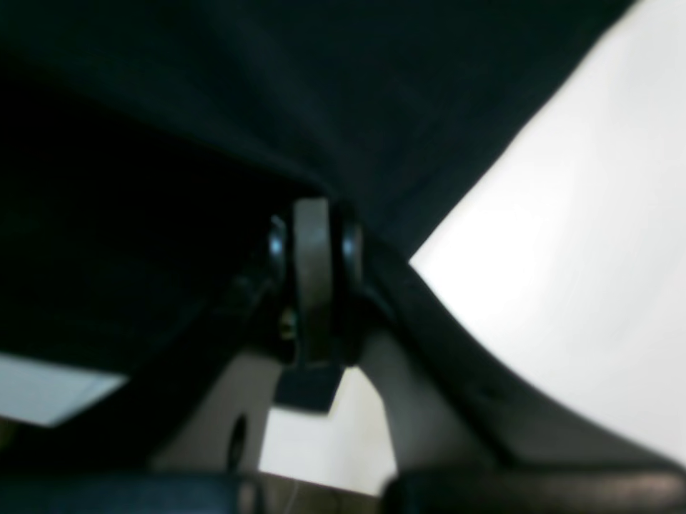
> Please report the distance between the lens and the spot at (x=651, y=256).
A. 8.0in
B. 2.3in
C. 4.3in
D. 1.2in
A. 8.0in
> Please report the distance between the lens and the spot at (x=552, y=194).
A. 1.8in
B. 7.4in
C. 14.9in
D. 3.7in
B. 7.4in
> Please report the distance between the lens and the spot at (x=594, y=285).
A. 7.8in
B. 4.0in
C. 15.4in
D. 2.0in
A. 7.8in
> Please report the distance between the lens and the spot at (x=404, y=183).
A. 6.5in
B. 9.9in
A. 6.5in
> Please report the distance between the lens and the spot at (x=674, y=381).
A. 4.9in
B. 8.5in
B. 8.5in
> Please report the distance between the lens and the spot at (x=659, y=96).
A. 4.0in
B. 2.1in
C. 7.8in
C. 7.8in
